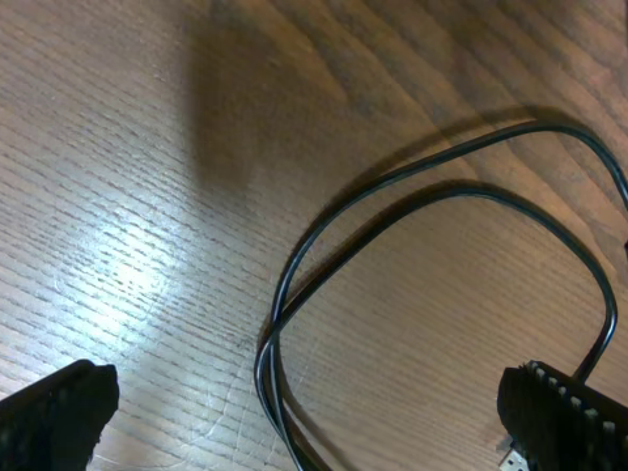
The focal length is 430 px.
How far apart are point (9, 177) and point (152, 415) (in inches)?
4.62

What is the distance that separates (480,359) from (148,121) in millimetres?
186

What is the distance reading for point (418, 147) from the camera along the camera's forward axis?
175mm

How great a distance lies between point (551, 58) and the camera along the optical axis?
173 mm

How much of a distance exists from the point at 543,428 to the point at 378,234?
0.11m

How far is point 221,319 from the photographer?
0.18 metres

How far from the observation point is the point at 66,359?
17.9cm

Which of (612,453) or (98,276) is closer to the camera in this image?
(612,453)

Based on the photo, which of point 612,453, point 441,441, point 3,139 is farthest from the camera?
point 441,441

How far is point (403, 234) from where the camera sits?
0.609ft

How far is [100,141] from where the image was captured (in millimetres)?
156

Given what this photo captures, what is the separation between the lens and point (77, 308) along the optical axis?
0.568 ft

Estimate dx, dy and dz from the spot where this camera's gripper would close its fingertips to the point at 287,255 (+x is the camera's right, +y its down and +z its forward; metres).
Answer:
(-0.010, -0.025, 0.085)

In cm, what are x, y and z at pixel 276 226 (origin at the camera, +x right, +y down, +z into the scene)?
(-1.5, -0.3, 17.6)

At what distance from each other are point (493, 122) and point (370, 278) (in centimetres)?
8.3

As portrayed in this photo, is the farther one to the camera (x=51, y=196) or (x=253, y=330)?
(x=253, y=330)

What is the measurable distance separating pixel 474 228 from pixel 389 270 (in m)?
0.04

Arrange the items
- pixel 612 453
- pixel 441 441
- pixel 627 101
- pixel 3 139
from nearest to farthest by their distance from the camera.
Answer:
pixel 612 453, pixel 3 139, pixel 627 101, pixel 441 441

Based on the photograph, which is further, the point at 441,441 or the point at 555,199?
the point at 441,441

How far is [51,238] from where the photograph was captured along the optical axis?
16.4 centimetres

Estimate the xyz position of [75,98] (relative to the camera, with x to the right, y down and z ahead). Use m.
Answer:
(-0.086, -0.049, 0.151)

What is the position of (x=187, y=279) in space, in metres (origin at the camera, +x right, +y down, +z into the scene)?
(-0.053, 0.018, 0.177)

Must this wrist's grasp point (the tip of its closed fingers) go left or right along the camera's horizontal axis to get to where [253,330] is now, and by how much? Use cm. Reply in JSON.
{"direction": "left", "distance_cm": 2.5}

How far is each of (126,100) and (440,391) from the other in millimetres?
194

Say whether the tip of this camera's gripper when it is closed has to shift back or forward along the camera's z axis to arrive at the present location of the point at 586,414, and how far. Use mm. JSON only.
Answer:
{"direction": "back", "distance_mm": 23}

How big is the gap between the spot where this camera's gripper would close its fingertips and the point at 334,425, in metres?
0.13

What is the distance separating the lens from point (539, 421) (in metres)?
0.09
